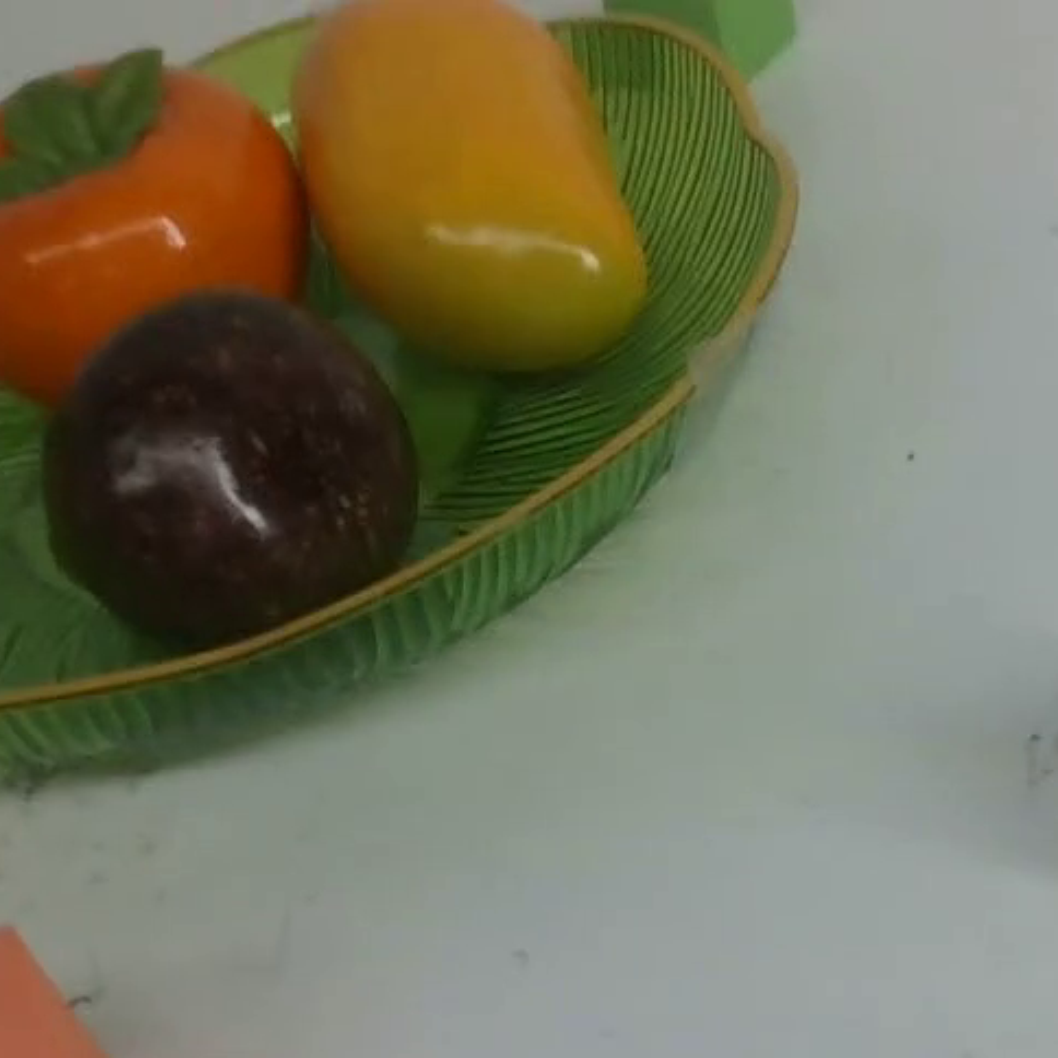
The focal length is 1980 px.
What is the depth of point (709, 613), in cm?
36.0
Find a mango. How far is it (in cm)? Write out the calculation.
Location: (462, 182)
Opposite edges: (318, 228), (604, 134)
Size in the image = √((604 − 318)² + (228 − 134)²) = 301 px
Physical size ≈ 6.2 cm
Distance = focal length × physical size / size in the image = 1980 × 6.2 / 301 = 40.8 cm
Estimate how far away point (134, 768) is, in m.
0.362
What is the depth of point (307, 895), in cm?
32.9
